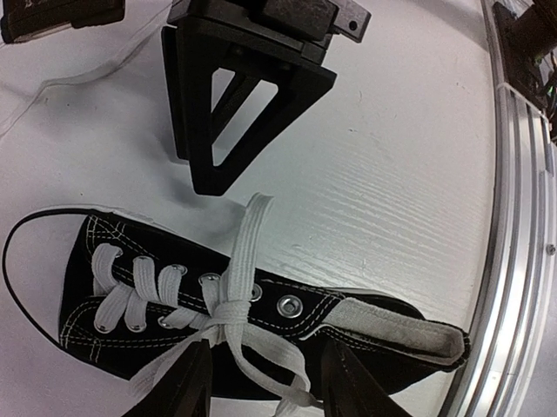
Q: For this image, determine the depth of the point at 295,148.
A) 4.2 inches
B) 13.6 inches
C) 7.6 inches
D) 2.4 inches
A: C
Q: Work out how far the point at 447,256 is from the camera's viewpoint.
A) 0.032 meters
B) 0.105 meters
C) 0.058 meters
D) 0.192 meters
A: D
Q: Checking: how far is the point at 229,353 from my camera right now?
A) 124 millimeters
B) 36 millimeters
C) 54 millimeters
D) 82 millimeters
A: A
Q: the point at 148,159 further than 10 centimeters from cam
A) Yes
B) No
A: A
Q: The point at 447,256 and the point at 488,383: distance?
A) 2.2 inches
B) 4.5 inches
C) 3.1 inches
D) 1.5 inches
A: B
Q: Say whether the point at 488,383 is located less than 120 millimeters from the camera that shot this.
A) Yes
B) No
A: B
